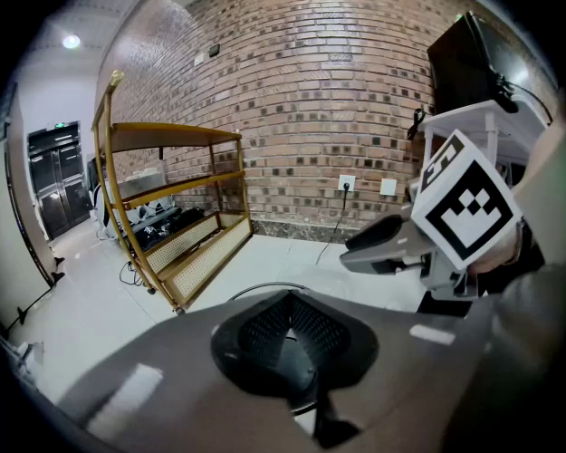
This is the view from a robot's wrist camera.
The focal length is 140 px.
<question>Give the 3D distance separating point column 368, row 197 and point column 340, row 124. [centimeters] Round it. Spell it out.</question>
<answer>forty-two centimetres</answer>
<question>the depth at point column 304, row 326, in centimeters? Round it. Spell it out.</question>
<answer>nine centimetres</answer>
<question>Estimate the distance between the camera and point column 370, row 212. [centimeters] Round it. Spell it out.</question>
<answer>seventy-one centimetres</answer>
<question>Judging from the image, how far is point column 370, row 212 from point column 232, row 258, in centimeters? Round it. Spell it out.</question>
<answer>eighty-five centimetres</answer>
<question>Estimate the distance between the camera and point column 361, row 212. [centimeters] Round it. Spell it out.</question>
<answer>seventy-three centimetres</answer>
<question>Tell me how far into the scene point column 232, row 258 sits, measured from the camera. [centimeters] Round it. Spell it out.</question>
<answer>seventy-five centimetres</answer>
